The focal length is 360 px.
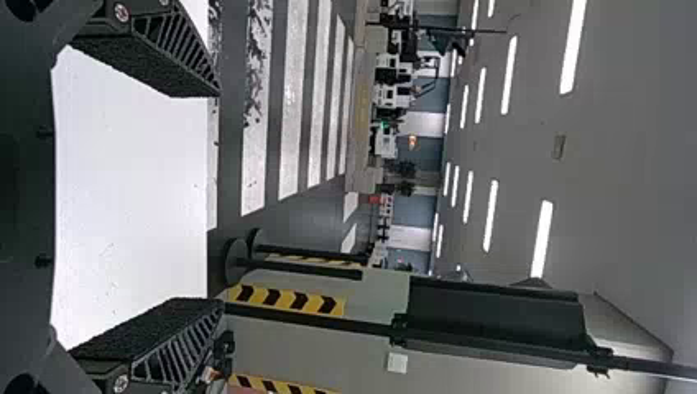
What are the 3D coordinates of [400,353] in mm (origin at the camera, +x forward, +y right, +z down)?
(2257, 293, 1007)

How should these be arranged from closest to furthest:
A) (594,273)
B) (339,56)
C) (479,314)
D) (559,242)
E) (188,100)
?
(188,100) < (479,314) < (594,273) < (559,242) < (339,56)

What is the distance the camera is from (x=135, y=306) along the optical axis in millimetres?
492

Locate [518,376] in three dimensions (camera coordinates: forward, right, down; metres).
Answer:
(2.159, 1.002, 1.108)

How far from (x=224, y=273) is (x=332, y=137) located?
3.223 m

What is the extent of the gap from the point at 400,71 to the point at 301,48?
21.091ft

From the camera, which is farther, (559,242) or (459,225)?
(459,225)

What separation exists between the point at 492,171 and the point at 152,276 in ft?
21.668

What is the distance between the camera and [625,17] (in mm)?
2816

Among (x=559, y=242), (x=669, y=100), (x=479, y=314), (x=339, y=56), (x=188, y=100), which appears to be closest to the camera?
(x=188, y=100)

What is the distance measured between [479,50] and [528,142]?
4.978 meters

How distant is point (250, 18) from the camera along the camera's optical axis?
7.661ft

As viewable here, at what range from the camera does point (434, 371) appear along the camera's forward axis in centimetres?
223.8

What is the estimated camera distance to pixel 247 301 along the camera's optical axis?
2.381 meters

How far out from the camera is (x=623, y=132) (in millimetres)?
2672

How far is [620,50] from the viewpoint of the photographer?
2835 mm

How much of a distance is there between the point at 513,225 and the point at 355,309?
136.97 inches

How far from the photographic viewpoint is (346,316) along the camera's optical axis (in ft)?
7.556

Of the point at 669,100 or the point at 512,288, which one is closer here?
the point at 512,288

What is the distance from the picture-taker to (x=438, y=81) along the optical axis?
10.635 meters

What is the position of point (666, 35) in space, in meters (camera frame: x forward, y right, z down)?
(2.340, 2.060, -1.059)

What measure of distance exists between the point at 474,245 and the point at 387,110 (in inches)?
173.37
